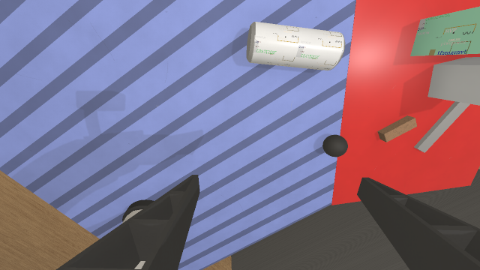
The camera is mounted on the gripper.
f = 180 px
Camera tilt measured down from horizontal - 67°
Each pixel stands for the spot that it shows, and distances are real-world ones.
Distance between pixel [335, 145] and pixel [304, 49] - 18.0 cm
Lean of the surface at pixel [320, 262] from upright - 0°
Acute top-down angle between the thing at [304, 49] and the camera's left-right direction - 5°
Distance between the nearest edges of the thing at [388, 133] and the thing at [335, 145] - 7.9 cm
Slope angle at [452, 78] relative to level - 90°
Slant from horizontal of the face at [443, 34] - 90°
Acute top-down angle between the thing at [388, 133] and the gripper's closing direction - 31°
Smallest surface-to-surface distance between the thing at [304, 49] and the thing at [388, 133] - 18.3 cm
